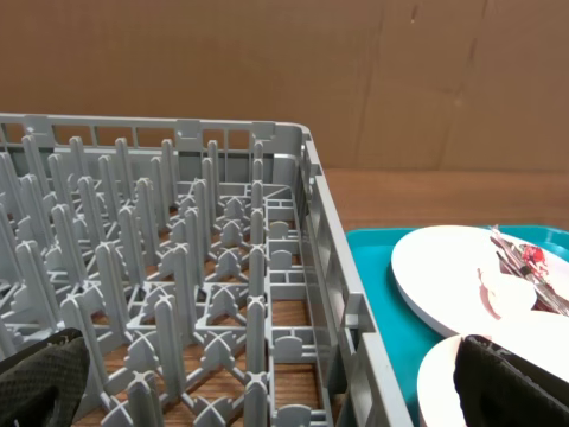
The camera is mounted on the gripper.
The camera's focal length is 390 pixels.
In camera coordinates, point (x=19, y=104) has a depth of 52.8 centimetres.
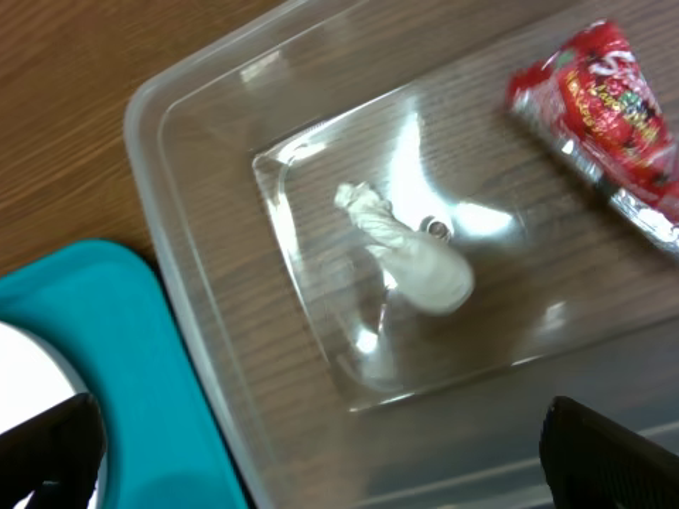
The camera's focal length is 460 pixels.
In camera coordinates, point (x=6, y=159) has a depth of 30.0 centimetres.
